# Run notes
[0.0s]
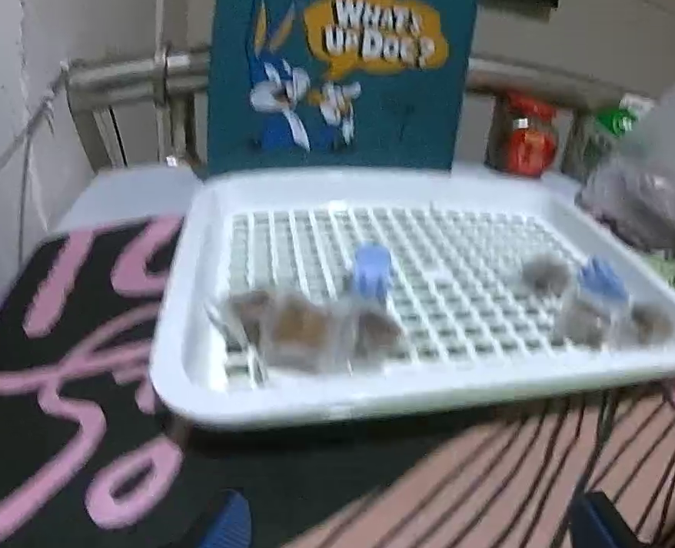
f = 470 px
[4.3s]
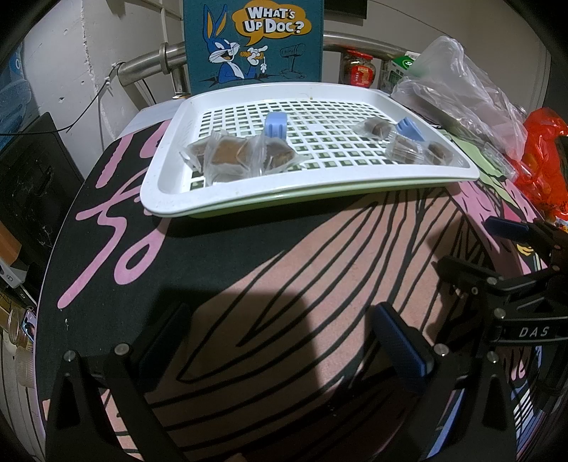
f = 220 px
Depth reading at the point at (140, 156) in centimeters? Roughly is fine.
21 cm
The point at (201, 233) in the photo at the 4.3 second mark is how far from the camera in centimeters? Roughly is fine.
14 cm
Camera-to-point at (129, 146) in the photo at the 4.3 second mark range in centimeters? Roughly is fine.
23 cm
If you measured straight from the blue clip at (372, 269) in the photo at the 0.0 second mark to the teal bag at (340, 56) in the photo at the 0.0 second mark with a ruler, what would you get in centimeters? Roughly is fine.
28 cm
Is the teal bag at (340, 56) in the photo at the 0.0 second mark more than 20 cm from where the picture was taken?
yep
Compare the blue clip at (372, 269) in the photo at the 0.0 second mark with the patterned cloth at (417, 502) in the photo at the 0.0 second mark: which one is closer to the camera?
the patterned cloth
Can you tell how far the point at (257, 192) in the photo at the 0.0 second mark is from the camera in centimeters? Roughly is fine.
37 cm
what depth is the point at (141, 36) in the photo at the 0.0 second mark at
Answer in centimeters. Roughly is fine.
76 cm
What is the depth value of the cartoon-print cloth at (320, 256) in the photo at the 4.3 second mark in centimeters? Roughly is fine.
13 cm
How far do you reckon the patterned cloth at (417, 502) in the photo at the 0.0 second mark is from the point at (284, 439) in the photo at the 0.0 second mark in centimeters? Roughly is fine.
6 cm
